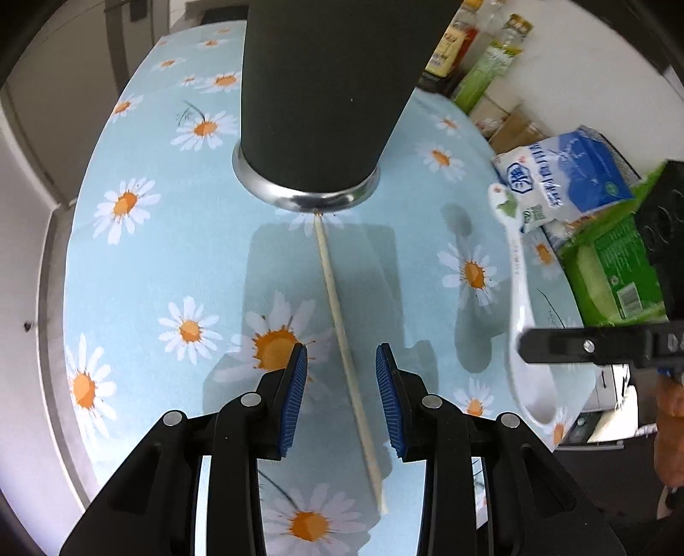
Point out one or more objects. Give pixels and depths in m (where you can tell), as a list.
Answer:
- white-and-blue food bag (569,180)
- green package (616,274)
- bench (128,274): 0.126 m

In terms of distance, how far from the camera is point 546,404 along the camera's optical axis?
4.07 inches

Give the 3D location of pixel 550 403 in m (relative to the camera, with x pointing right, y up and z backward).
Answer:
(0.115, -0.066, -0.103)

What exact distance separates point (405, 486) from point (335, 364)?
3.54 inches

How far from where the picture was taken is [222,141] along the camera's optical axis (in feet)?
0.590

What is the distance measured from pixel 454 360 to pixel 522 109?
0.317m

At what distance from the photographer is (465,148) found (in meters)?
0.267

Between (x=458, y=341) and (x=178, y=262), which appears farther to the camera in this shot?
(x=458, y=341)

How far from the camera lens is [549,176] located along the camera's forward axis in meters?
0.218

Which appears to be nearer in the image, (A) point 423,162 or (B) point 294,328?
(B) point 294,328

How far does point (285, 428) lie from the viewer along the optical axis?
7.2 centimetres

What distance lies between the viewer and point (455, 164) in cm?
24.4

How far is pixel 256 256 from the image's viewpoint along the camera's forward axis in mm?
153

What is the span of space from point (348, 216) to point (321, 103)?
0.283ft

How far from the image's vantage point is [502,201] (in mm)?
129

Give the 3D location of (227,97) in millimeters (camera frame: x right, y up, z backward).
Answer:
(-122, 198, -204)

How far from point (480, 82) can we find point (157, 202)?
0.416 metres

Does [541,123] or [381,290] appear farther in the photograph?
[541,123]
